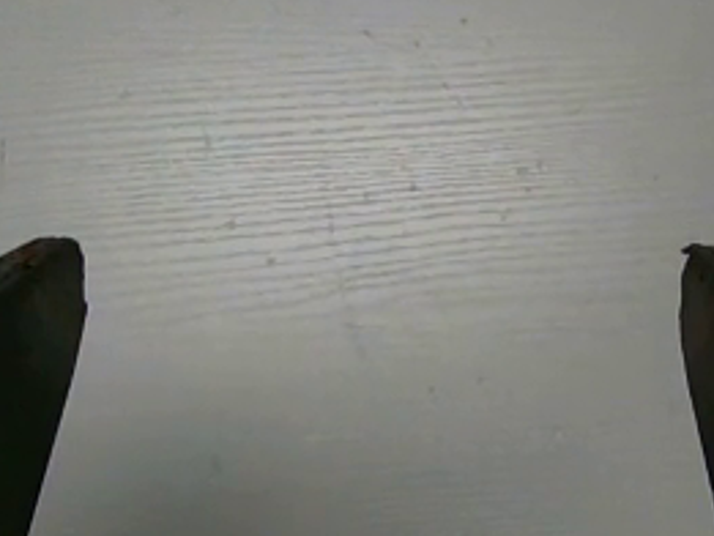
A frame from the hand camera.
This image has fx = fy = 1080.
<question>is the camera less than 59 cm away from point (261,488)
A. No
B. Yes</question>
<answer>B</answer>
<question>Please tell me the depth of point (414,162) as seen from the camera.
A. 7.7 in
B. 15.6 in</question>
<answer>B</answer>
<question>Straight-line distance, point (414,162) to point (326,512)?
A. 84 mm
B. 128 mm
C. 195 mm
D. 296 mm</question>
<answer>B</answer>
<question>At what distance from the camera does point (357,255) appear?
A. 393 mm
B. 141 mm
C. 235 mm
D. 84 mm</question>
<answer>A</answer>
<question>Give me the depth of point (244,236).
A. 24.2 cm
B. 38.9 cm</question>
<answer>B</answer>
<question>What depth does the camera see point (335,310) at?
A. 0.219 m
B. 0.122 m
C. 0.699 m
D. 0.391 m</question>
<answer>D</answer>
